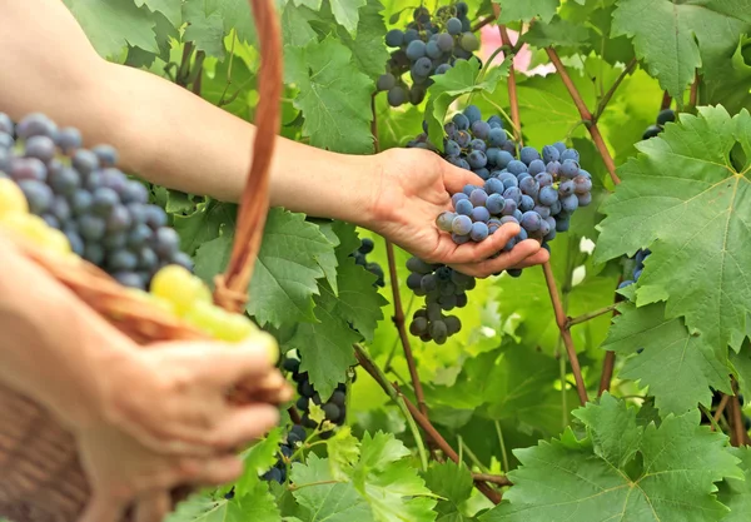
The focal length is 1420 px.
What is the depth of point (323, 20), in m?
1.508
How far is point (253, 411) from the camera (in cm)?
87.0
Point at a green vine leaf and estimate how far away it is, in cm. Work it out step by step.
Location: (690, 222)
Edge pixels: (682, 114), (707, 342)
Span in the image = √((707 − 682)² + (342 − 114)²) = 229 px
Physical span ≈ 22.8 cm
Depth = focal length × physical span / span in the image = 1420 × 22.8 / 229 = 141.4 cm
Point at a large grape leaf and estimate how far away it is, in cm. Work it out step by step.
Location: (277, 268)
Edge pixels: (195, 262), (331, 267)
Span in the image = √((331 − 195)² + (267 − 262)²) = 136 px
Physical span ≈ 12.7 cm
Depth = focal length × physical span / span in the image = 1420 × 12.7 / 136 = 132.6 cm
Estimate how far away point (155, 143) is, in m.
1.239
